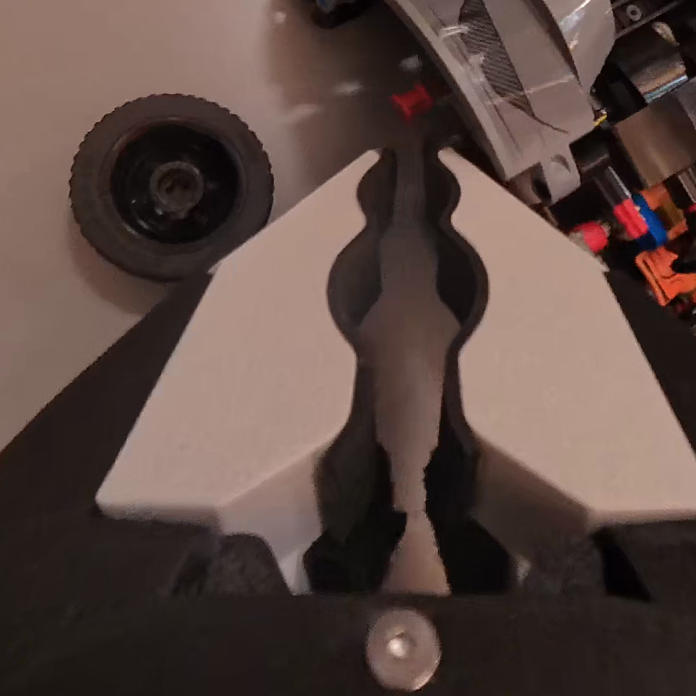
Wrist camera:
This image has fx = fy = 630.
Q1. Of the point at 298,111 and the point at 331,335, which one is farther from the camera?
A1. the point at 298,111

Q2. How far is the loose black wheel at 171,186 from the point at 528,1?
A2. approximately 3.5 inches

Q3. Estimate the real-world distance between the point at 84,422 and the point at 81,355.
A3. approximately 3.2 inches

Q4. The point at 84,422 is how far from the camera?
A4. approximately 3.1 inches

